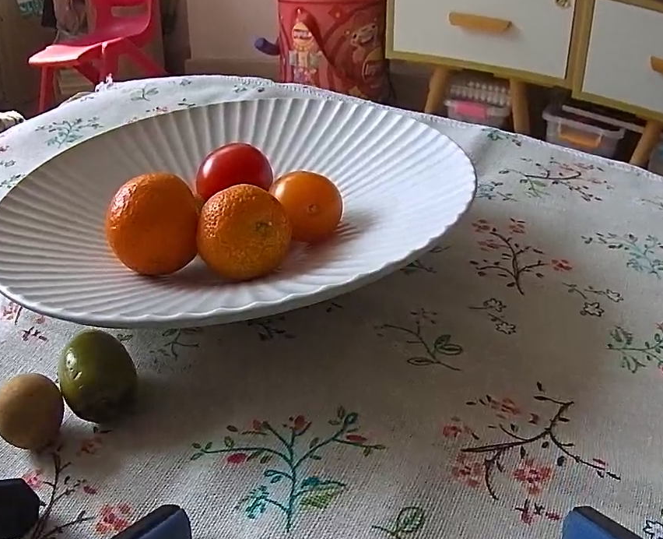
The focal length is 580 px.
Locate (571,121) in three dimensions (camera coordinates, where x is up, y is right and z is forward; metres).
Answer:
(0.318, 0.476, 1.086)

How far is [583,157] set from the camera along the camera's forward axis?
14.58 inches

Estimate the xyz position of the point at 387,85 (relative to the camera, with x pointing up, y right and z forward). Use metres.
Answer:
(0.439, 0.125, 1.322)

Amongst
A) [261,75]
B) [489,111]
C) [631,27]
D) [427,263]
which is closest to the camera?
[427,263]

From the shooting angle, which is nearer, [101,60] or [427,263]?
[427,263]

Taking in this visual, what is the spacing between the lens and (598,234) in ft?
0.93

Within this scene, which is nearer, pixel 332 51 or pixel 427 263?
pixel 427 263

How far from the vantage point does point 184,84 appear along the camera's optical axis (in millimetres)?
453

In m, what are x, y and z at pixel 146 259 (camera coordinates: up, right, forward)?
(0.005, -0.070, 0.214)

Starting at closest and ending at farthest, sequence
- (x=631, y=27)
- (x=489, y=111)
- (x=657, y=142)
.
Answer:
(x=631, y=27) → (x=657, y=142) → (x=489, y=111)

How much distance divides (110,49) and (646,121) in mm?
1162

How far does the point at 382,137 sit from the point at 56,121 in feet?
0.94

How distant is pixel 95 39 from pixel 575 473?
154.6cm

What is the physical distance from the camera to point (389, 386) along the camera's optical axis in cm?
18.7

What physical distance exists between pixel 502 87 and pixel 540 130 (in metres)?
0.12

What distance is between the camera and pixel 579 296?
234 mm

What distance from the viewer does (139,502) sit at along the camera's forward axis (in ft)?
0.49

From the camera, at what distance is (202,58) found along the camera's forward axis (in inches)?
67.25

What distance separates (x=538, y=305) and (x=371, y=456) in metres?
0.11

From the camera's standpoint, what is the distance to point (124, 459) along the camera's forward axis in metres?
0.17

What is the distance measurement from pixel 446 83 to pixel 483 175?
929 millimetres

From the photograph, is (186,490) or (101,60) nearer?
(186,490)

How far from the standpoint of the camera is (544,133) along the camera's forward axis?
115.0cm
